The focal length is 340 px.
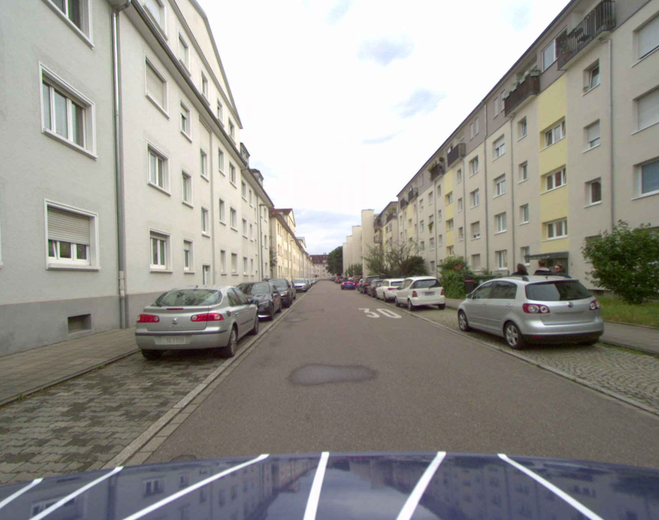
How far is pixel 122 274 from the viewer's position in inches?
412

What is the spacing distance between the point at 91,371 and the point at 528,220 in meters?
24.7

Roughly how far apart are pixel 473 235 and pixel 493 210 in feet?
14.2

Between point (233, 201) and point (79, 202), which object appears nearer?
point (79, 202)

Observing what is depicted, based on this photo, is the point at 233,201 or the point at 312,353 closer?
the point at 312,353

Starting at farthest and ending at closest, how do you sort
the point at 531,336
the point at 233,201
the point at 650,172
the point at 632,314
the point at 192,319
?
the point at 233,201 → the point at 650,172 → the point at 632,314 → the point at 531,336 → the point at 192,319

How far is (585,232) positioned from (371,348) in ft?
50.6

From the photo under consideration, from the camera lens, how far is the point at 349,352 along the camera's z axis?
25.0ft

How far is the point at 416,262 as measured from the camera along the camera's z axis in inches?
1648

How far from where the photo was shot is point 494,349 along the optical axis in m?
8.20

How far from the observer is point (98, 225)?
9.68m

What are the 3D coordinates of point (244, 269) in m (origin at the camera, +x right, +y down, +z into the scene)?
(-6.75, 0.81, 27.20)

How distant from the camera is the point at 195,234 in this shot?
16445 millimetres

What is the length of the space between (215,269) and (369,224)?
60.2m

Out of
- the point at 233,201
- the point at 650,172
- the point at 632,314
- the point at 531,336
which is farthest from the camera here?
the point at 233,201

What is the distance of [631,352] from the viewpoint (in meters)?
6.85

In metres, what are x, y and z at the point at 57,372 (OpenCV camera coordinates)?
(-4.85, 2.02, 5.97)

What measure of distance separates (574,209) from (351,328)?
47.9 ft

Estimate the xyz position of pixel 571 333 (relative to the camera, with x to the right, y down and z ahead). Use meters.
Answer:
(4.70, 1.45, 6.67)

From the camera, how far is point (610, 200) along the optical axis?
15.9m

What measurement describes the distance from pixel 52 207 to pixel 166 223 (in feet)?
17.7

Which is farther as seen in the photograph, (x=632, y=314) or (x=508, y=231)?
(x=508, y=231)

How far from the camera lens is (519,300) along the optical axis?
23.9ft
